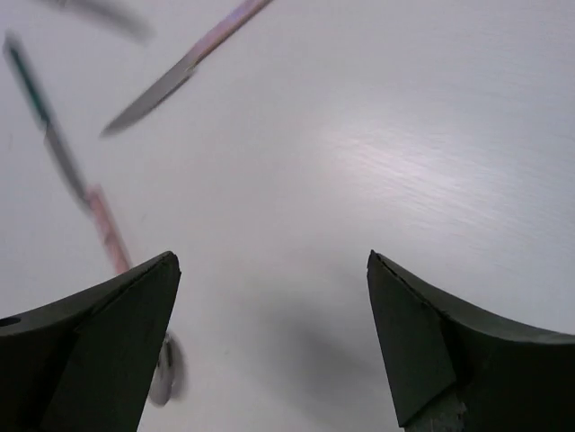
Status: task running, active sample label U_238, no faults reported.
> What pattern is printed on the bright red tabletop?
The tabletop is plain and whitish, not red.
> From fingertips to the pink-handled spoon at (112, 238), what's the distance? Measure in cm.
24.7 centimeters
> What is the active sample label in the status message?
U_238
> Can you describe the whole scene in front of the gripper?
Two dark gripper fingers reach in from the bottom of the view over a pale, slightly shiny surface. Several pieces of cutlery lie toward the left, including some with pink handles and one with a green handle. The right side of the surface is mostly empty, with a soft patch of reflected light.
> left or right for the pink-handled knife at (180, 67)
left
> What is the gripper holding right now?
Nothing.
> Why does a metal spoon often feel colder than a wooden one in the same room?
Metal conducts heat away from your hand faster than wood does.
